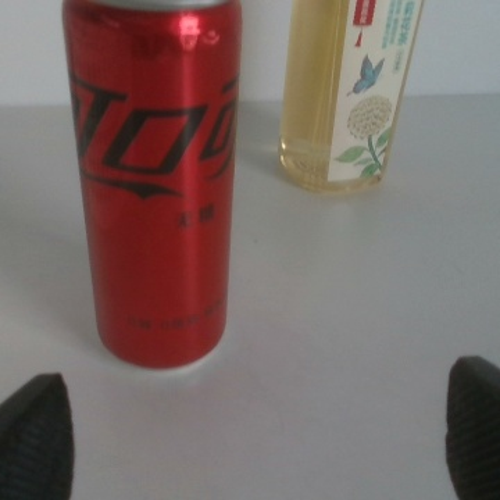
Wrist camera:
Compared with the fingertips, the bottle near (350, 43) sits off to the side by 51 mm to the right.
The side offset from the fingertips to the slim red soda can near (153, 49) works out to 29 mm to the left.
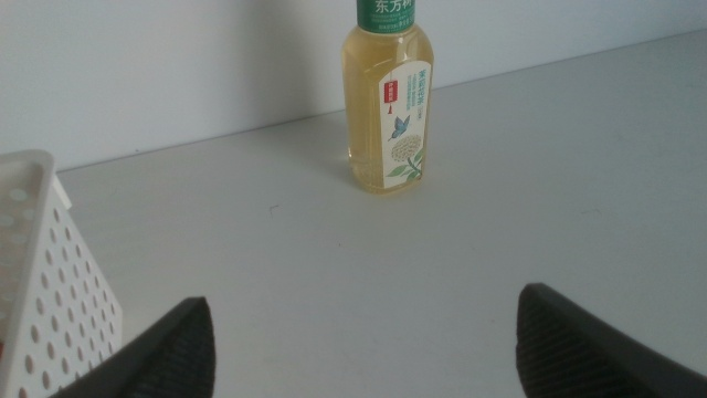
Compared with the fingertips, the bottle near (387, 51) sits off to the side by 20 mm to the right.
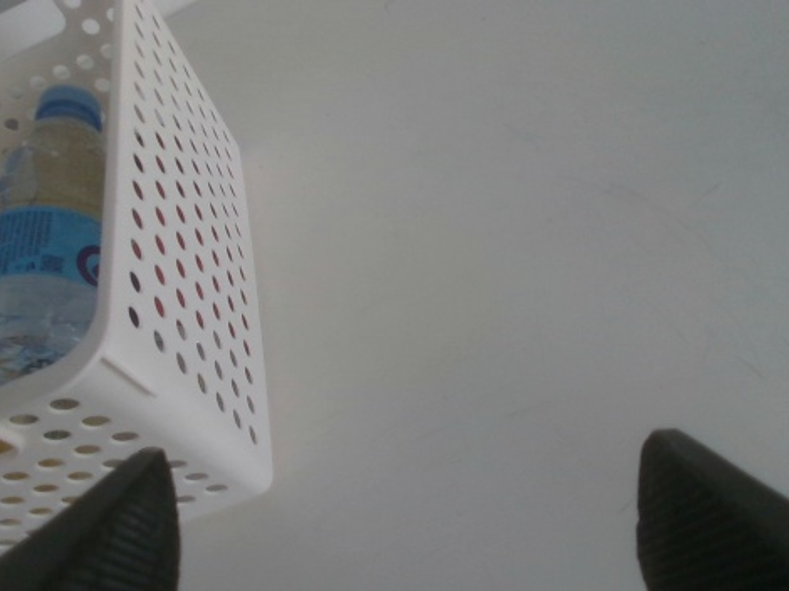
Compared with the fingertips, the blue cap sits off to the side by 171 mm to the left.
